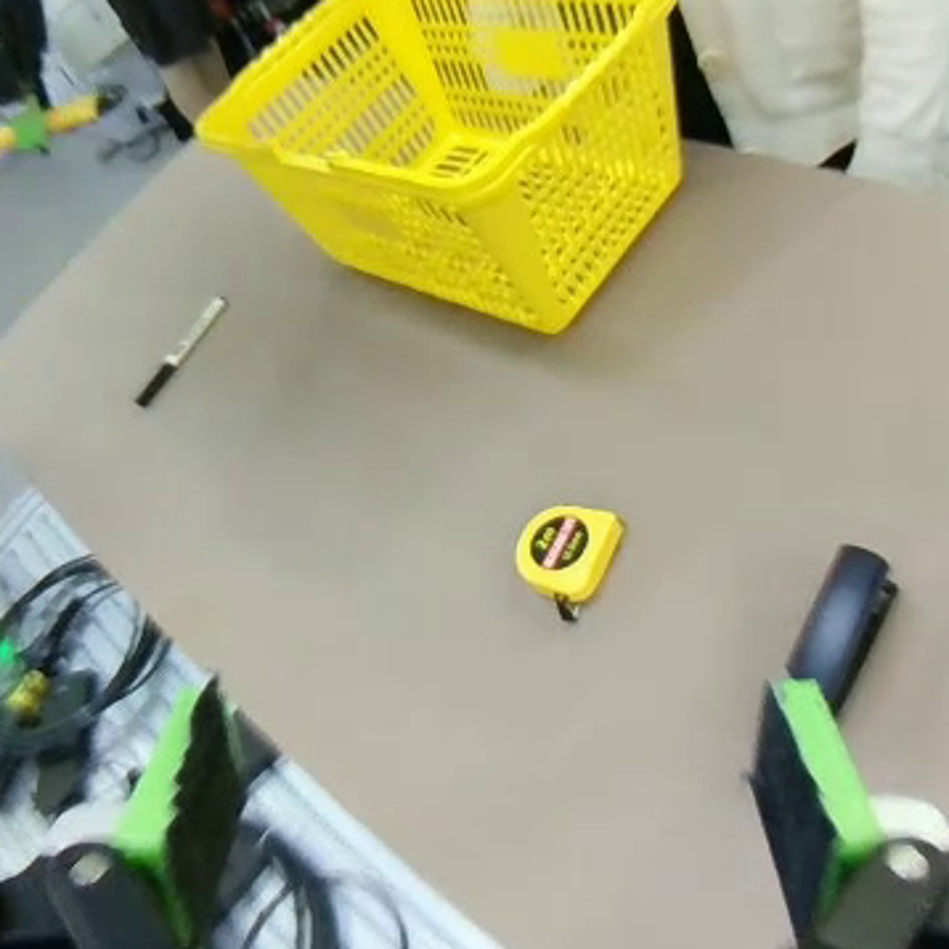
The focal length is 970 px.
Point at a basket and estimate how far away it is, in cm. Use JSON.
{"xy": [459, 117], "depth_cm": 89.2}
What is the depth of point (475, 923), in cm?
51.2
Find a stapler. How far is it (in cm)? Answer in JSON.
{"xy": [844, 621], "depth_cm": 45.3}
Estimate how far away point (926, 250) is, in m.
0.623
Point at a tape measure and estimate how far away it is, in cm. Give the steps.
Location: (565, 547)
Edge pixels: (546, 595), (584, 508)
Size in pixels = √((584 - 546)² + (595 - 508)²) = 95 px
Physical size ≈ 6.0 cm
Distance from the camera = focal length · physical size / size in pixels = 970 · 6.0 / 95 = 61.3 cm
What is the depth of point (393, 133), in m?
0.893
